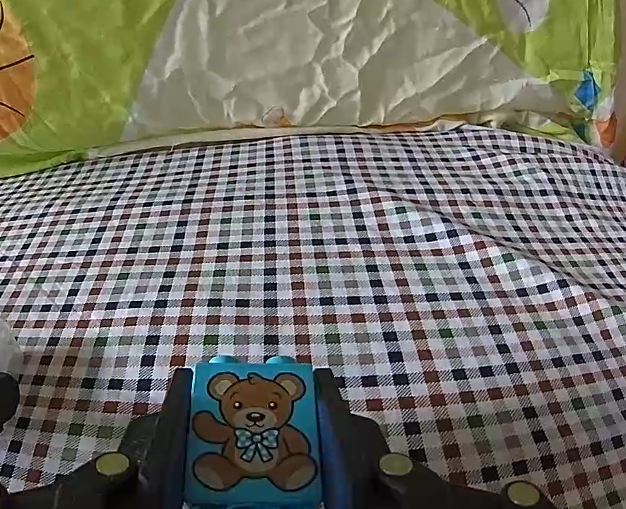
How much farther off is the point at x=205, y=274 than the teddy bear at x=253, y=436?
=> 5.1 inches.
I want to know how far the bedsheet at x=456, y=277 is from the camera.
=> 8.9 inches.
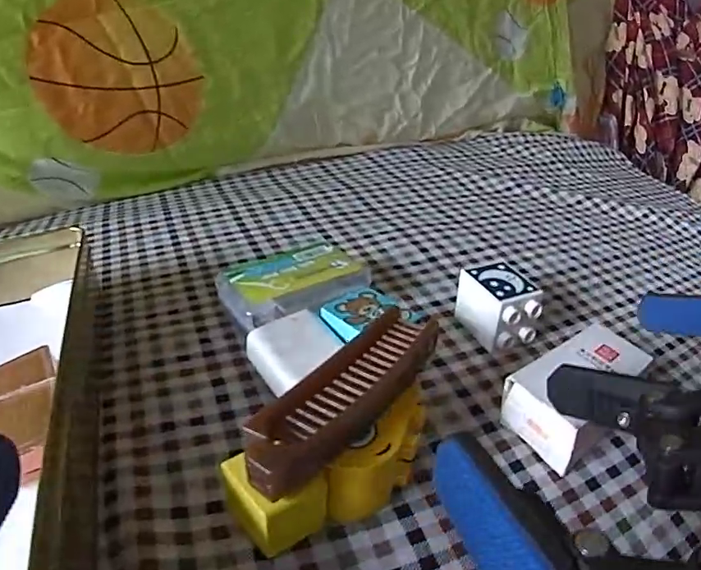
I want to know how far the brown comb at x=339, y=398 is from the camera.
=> 6.6 inches.
